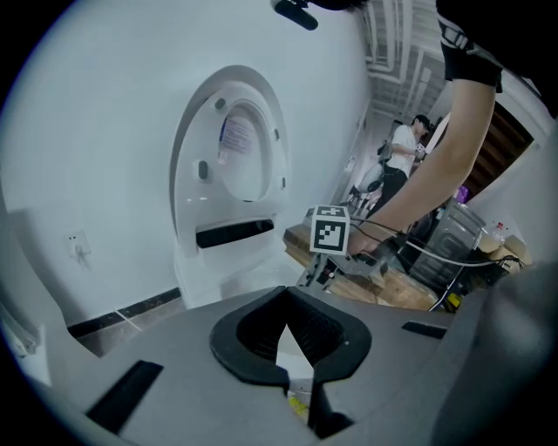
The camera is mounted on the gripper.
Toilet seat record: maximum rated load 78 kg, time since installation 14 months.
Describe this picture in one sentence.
A wide-angle view past dark gripper jaws shows a toilet with its seat up against a wall, an arm reaching in from the right, and a person standing among clutter in the background.

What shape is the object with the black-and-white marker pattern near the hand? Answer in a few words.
A small cube

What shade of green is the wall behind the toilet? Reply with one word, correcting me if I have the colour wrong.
White

Find the distance between pixel (386, 289) and the raised lid near (227, 165). (in mm) No need to be exact. Number only.
1494

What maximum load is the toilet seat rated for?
The toilet seat is rated for a maximum load of 78 kg.

